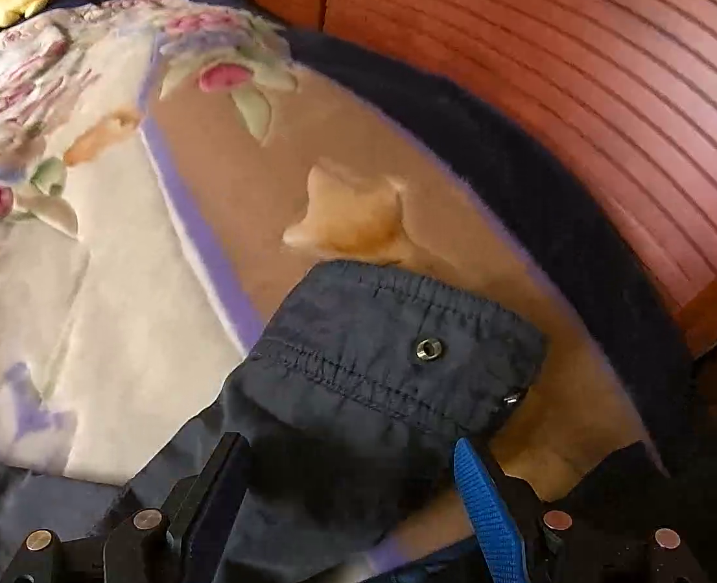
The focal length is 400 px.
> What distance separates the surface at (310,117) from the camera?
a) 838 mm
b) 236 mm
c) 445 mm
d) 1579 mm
b)
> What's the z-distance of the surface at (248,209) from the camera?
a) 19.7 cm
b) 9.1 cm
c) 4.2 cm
a)
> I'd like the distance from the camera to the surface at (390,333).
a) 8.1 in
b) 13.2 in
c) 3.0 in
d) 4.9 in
d)
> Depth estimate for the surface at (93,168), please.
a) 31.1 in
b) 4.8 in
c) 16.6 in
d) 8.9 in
d)
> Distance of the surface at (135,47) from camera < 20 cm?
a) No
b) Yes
a)
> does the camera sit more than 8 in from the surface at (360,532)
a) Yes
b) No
b)
